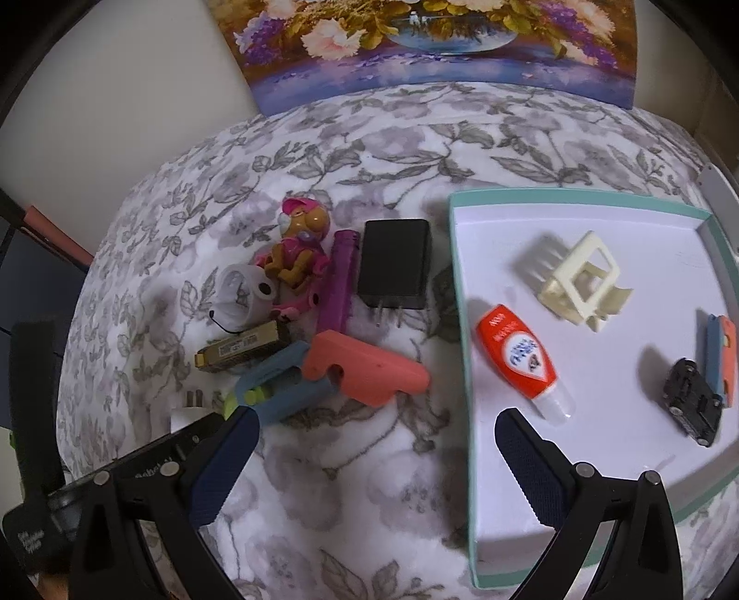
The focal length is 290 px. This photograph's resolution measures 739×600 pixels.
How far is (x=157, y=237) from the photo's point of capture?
0.31m

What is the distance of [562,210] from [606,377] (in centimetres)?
12.1

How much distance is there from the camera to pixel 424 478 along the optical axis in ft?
0.47

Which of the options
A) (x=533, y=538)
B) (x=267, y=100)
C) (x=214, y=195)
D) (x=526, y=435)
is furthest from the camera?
(x=267, y=100)

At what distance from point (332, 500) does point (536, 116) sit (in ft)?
1.32

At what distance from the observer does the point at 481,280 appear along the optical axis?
0.17 meters

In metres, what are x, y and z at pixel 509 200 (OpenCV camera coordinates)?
(0.091, -0.085, 0.163)

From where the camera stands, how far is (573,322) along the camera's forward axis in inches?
5.34

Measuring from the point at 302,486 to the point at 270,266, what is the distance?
5.62 inches

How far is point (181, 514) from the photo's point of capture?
0.04m

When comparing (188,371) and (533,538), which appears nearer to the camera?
(533,538)

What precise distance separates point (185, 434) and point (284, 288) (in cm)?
11.8

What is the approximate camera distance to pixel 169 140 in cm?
40.4

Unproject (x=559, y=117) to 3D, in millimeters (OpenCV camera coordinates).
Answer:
(213, -239, 207)

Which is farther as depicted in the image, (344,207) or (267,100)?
(267,100)

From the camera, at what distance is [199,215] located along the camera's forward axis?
290 mm

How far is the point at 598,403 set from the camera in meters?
0.13

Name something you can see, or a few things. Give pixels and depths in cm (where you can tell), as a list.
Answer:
- teal-rimmed white tray [462,295]: 14.5 cm
- black charger [395,263]: 16.3 cm
- purple tube [339,281]: 19.0 cm
- flower painting [439,41]
- red glue bottle [519,360]: 13.1 cm
- black toy car [693,401]
